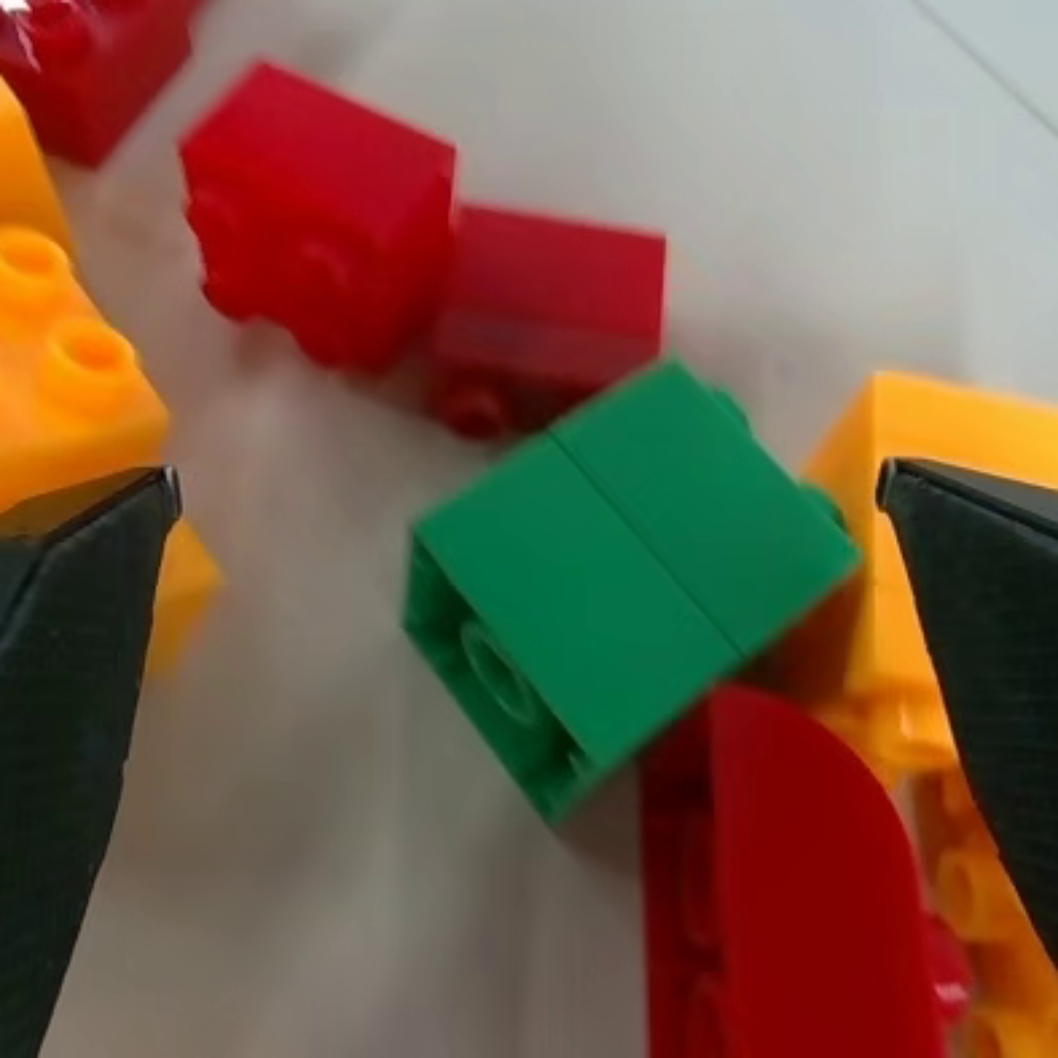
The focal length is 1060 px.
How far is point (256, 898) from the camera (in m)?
0.114
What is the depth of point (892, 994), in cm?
8.8
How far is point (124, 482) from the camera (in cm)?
9.6
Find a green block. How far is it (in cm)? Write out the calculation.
Pixel: (753, 546)
Opposite edges: (620, 388), (809, 608)
Apparent size = sqrt((809 - 620)^2 + (608 - 388)^2) = 290 px
Physical size ≈ 3.1 cm
Depth = focal length * physical size / apparent size = 1060 * 3.1 / 290 = 11.3 cm
